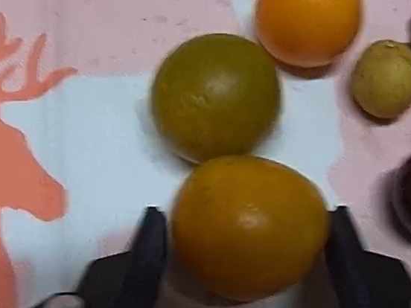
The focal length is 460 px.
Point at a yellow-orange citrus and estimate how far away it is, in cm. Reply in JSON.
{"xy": [251, 226], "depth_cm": 9.7}
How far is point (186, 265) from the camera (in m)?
0.10
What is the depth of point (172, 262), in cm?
12.0
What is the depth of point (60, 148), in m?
0.13
